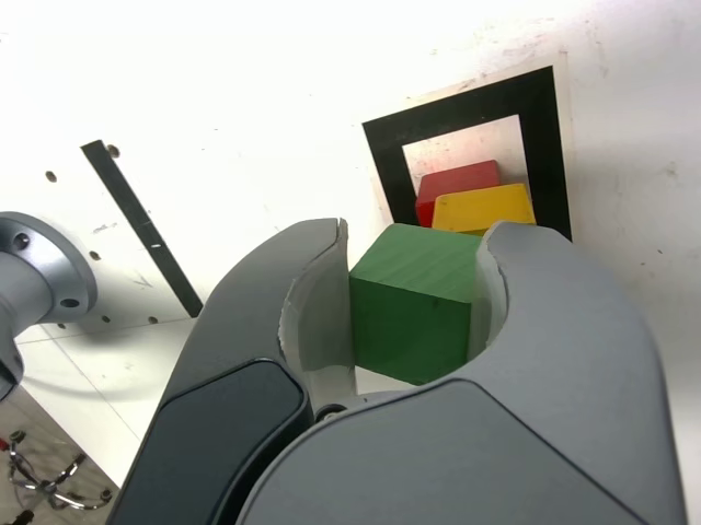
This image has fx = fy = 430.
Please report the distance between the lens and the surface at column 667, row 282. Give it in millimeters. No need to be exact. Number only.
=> 243
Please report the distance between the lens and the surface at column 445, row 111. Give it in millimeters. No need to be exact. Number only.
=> 222
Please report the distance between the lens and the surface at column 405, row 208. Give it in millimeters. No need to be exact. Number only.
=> 257
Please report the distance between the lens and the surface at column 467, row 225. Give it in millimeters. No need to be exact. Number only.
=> 172
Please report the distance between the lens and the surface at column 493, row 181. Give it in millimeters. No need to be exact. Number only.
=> 211
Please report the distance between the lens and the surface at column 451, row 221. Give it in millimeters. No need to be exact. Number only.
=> 179
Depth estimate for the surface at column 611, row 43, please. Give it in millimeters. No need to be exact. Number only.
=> 191
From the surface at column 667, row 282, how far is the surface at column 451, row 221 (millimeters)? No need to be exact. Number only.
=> 157
